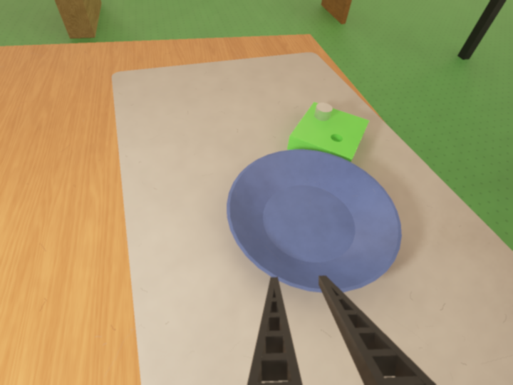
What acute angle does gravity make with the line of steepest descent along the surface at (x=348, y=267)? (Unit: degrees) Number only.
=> 57
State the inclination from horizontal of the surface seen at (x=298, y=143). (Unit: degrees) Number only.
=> 89
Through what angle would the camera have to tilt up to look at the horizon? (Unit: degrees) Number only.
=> 50
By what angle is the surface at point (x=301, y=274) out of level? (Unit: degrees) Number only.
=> 35
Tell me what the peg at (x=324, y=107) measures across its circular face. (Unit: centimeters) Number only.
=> 2
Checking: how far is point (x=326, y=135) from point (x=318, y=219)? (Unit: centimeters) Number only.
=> 12
